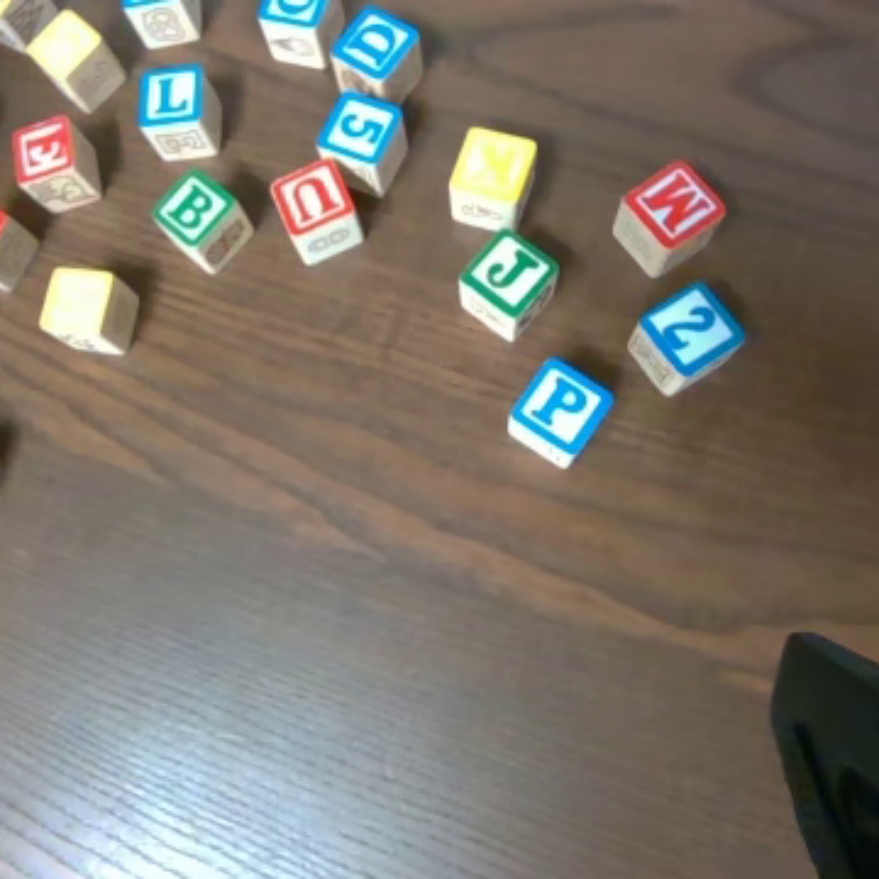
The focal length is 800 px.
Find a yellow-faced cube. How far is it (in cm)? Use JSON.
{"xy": [91, 303], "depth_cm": 35.3}
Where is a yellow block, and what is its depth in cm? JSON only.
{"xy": [491, 174], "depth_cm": 33.4}
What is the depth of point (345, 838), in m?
0.318
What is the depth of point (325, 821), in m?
0.321
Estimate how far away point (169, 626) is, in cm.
34.8
